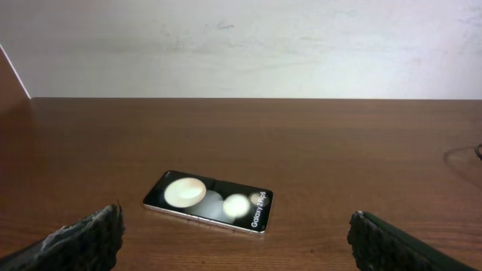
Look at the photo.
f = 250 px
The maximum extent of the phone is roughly 16 centimeters.
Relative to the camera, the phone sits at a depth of 32 centimeters.
